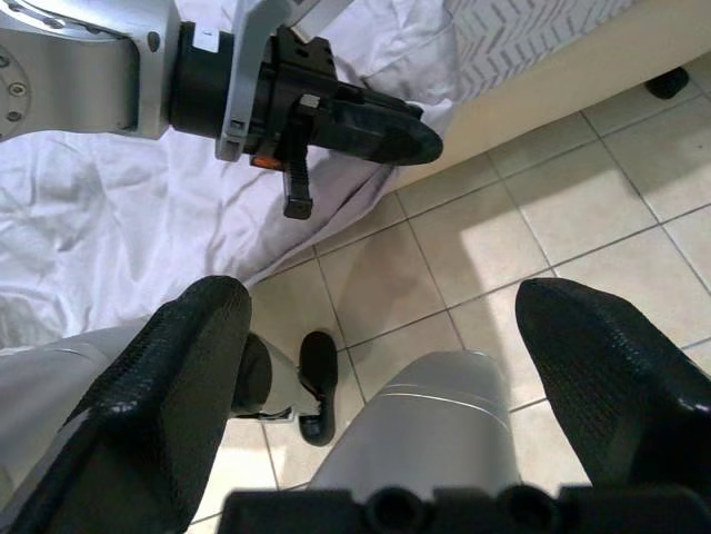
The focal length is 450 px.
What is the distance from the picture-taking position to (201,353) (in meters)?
0.07

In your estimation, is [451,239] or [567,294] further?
[451,239]

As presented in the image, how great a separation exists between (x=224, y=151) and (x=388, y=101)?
0.310 feet

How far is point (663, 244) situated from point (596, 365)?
0.80 meters

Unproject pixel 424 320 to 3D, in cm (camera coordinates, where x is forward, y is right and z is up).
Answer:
(76.0, 11.6, -9.9)

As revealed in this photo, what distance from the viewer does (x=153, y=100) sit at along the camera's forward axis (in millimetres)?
201

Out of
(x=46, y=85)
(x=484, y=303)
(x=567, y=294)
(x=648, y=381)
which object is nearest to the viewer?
(x=648, y=381)

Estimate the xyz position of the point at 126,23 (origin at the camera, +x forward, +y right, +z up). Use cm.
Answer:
(18.1, -9.3, 9.6)

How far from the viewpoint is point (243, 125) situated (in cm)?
21.3

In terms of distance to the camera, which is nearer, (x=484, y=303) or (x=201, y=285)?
(x=201, y=285)

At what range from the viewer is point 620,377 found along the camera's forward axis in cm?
6.7

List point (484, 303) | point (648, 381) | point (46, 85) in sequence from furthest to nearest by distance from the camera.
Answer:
point (484, 303)
point (46, 85)
point (648, 381)

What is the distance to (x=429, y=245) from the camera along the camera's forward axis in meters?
0.79

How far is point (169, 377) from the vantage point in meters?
0.07

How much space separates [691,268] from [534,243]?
23.8cm

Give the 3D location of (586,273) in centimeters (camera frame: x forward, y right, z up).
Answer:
(73.5, 37.6, -1.8)

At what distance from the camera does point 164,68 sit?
195 millimetres

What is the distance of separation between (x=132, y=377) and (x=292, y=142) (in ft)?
0.59

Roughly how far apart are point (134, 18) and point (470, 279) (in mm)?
657

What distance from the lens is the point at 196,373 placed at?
0.07 m

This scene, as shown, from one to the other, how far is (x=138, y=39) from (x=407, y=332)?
25.09 inches

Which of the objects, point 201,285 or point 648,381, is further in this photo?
point 201,285

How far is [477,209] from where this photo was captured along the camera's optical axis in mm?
785
